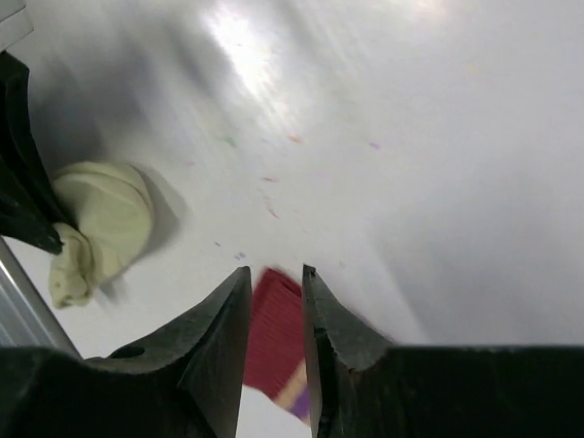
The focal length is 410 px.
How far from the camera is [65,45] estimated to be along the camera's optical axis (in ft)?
0.810

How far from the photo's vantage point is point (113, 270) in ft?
0.878

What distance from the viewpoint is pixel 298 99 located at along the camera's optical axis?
0.208 m

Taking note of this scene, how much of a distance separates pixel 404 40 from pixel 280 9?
62 mm

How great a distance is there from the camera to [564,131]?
0.571ft

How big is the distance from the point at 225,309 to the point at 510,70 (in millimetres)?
159

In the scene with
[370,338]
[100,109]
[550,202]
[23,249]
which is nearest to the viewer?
[370,338]

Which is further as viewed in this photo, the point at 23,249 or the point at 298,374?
the point at 23,249

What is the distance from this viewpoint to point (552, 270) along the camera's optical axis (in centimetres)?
19.0

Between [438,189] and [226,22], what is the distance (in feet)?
0.451

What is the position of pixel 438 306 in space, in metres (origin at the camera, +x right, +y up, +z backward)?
(0.077, -0.046, -0.213)

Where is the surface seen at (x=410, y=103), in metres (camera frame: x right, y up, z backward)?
(0.056, 0.054, -0.191)

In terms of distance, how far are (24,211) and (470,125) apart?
0.247 m

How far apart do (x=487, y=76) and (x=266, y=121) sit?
0.353 feet

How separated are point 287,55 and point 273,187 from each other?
0.069 meters

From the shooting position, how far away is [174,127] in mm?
237

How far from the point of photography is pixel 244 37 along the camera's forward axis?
209 millimetres

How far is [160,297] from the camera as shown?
0.904ft

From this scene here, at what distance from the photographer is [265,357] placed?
23.5 centimetres

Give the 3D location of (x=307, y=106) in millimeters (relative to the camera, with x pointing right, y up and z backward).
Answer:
(8, 57, -208)

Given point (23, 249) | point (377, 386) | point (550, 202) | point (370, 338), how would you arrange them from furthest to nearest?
point (23, 249) > point (550, 202) > point (370, 338) > point (377, 386)

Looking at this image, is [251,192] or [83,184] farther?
[83,184]
